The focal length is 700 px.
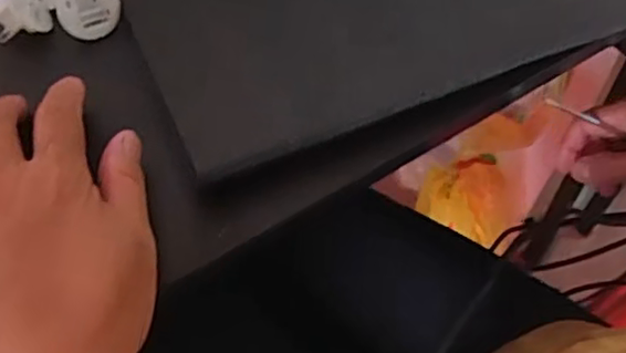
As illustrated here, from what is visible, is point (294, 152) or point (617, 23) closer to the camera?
point (294, 152)

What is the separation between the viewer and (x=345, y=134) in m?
0.343

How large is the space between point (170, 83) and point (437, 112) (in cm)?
13.9

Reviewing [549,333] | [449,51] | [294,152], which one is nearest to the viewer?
[294,152]

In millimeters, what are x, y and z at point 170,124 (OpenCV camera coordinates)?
(-69, -26, 345)

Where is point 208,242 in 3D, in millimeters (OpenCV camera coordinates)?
(-46, 29, 318)

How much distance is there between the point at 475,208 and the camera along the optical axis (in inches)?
37.68

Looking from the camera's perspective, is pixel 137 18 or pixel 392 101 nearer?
pixel 392 101

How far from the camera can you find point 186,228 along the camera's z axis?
1.044ft

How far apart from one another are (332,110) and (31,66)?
0.169 m

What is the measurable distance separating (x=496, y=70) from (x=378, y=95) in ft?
0.222

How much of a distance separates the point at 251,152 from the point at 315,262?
0.757 feet

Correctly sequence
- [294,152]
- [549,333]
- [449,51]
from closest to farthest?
[294,152] < [449,51] < [549,333]

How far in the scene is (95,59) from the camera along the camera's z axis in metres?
0.379

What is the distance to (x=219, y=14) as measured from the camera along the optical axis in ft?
1.286

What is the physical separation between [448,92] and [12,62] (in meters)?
0.235

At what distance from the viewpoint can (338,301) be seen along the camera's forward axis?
554 millimetres

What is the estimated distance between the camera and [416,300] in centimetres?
54.9

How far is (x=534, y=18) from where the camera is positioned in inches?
15.49

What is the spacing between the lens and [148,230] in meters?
0.302

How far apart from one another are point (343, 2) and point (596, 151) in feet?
0.776

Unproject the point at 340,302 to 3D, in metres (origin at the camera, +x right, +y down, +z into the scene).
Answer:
(0.022, 0.096, 0.554)
